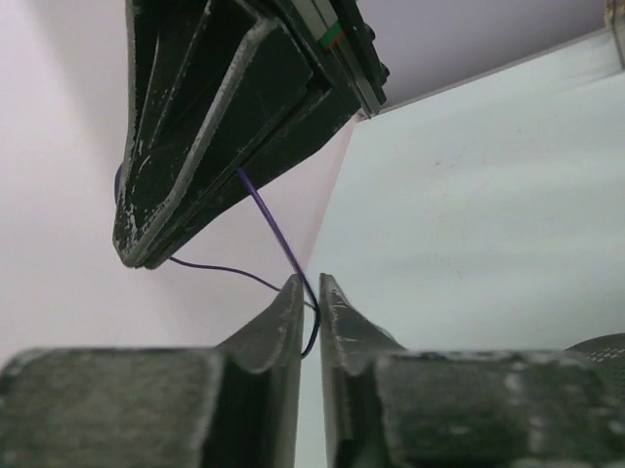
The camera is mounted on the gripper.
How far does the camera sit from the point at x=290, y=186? approximately 74 centimetres
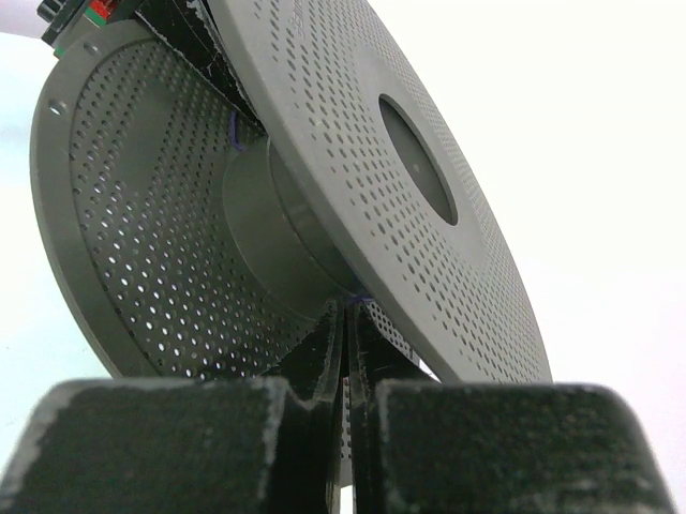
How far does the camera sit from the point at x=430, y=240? approximately 12 centimetres
